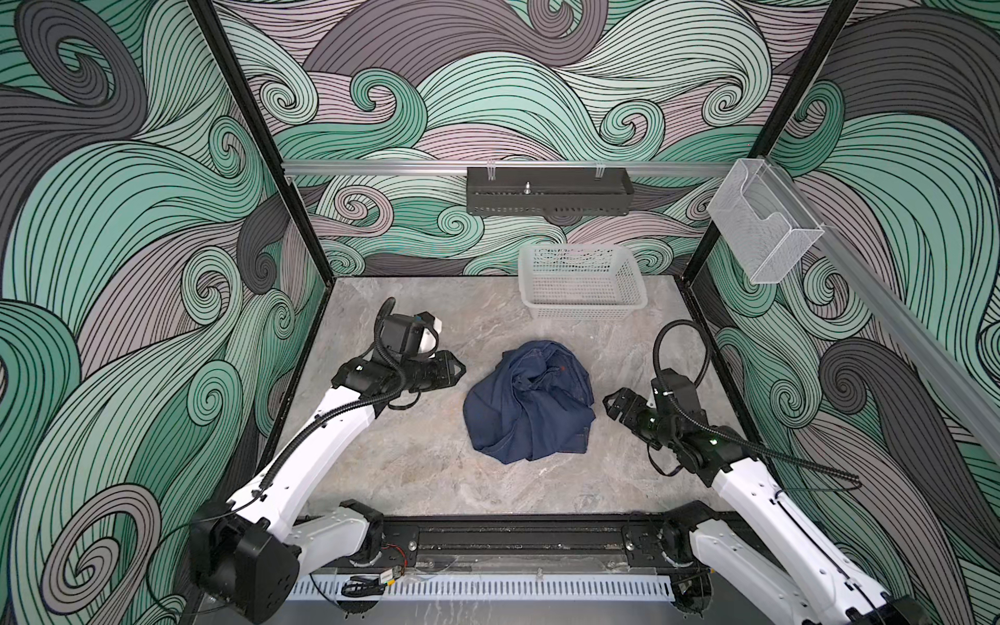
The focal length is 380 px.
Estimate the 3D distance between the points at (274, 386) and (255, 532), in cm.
68.0
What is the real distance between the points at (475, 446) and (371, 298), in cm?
58.6
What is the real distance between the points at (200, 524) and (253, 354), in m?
0.590
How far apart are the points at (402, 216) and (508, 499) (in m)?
0.808
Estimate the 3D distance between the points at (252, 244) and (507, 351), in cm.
68.3
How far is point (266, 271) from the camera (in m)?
0.956
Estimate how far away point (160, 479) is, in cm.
64.6
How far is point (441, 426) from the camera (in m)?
0.919
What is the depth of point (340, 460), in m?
0.866
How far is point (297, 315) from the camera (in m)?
1.100
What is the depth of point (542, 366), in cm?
90.4
